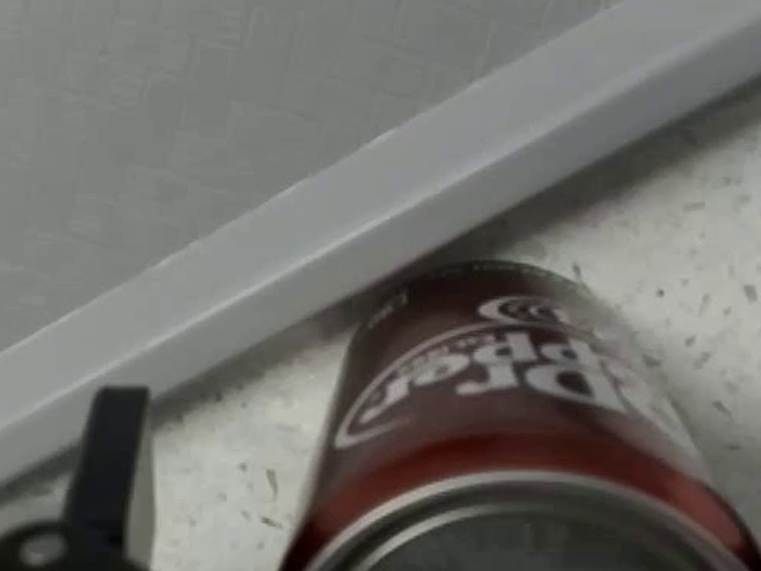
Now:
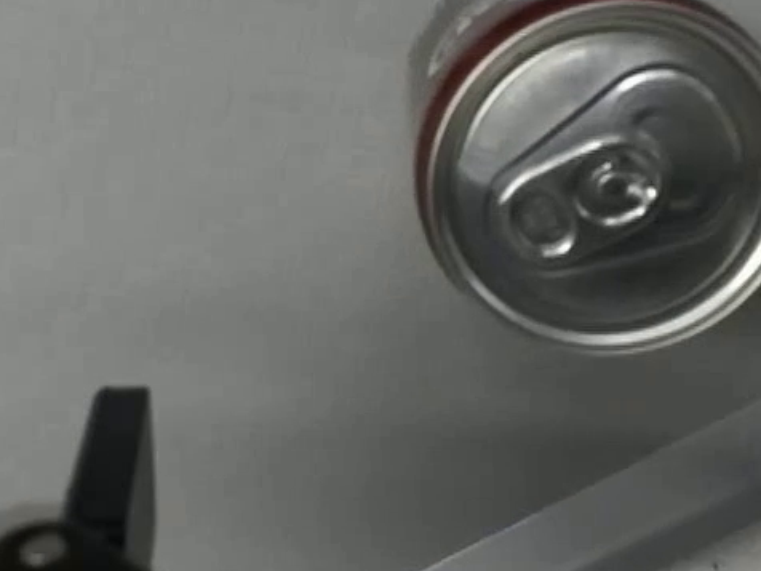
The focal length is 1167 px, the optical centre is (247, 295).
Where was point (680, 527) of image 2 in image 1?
[510, 160]
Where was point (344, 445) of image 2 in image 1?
[56, 64]
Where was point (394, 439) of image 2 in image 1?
[124, 54]
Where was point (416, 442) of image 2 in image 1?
[154, 59]
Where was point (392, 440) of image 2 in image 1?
[122, 57]
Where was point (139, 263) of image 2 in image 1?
out of view
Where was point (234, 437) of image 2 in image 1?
out of view
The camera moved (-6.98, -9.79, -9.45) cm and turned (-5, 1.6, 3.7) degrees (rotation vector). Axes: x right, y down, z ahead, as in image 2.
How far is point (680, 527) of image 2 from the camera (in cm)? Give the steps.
In image 1: (510, 160)
Lens distortion: small
Without the rotation = (510, 160) rotated by (5, -1.6, -3.7) degrees = (467, 41)
Shift in y = 41 − 527 = -486 px
Pixels from centre = 41 − 295 = -254 px
Depth = (focal length × move down − pixels from centre × move ahead) ÷ shift = (1167 × (-9.79) − (-254) × (-9.45)) ÷ (-486) = (-11424.93 − 2400.3) ÷ (-486) = -13825.23 ÷ (-486) = 28.4 cm
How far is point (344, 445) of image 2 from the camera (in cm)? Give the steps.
In image 1: (56, 64)
Lens distortion: small
Without the rotation = (56, 64) rotated by (5, -1.6, -3.7) degrees = (0, -31)
Shift in y = -31 − 445 = -476 px
Pixels from centre = -31 − 295 = -326 px
Depth = (focal length × move down − pixels from centre × move ahead) ÷ shift = (1167 × (-9.79) − (-326) × (-9.45)) ÷ (-476) = (-11424.93 − 3080.7) ÷ (-476) = -14505.63 ÷ (-476) = 30.5 cm
